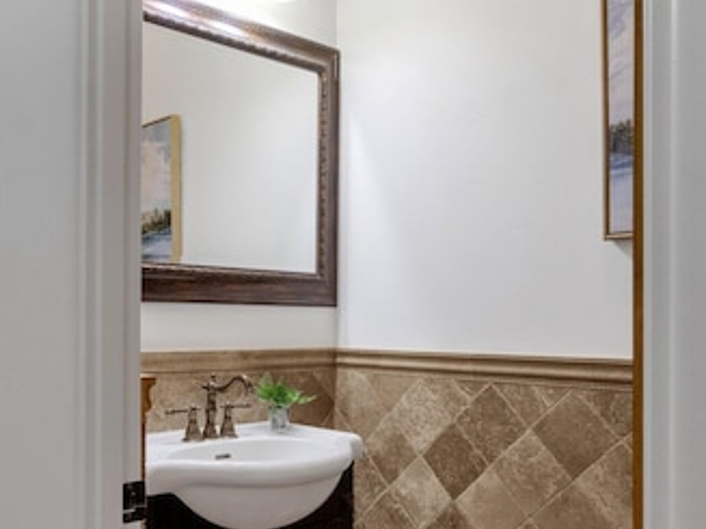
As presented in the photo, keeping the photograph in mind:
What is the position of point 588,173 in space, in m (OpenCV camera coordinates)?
(0.57, -0.22, 1.99)

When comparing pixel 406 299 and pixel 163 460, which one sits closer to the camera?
pixel 163 460

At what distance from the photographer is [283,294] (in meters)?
2.31

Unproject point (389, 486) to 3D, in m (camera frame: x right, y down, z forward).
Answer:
(0.11, 0.68, 2.25)

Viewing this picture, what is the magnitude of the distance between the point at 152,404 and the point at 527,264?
1.08 metres

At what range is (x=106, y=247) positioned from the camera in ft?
3.35

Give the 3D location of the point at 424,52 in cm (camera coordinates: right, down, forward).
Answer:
(20, -63, 231)

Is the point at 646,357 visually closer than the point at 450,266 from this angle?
Yes

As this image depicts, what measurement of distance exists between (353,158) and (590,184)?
0.78m

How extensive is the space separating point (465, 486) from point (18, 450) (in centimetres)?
134

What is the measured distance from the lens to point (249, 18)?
7.44 feet

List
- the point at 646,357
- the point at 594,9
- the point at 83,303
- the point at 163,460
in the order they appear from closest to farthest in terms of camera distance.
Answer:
1. the point at 646,357
2. the point at 83,303
3. the point at 163,460
4. the point at 594,9

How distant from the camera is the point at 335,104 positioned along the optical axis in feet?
8.19

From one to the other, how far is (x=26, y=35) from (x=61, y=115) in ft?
0.64

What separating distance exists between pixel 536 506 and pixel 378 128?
1207mm

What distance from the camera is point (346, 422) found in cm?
240

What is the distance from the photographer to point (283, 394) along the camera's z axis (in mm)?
2105

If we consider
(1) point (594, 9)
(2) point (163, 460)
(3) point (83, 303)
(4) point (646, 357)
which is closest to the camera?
(4) point (646, 357)

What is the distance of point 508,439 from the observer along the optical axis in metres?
2.03

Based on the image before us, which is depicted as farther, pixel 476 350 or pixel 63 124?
pixel 476 350

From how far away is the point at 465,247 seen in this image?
2.19 m

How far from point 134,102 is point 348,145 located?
4.73 ft

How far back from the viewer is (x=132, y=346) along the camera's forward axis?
41.2 inches
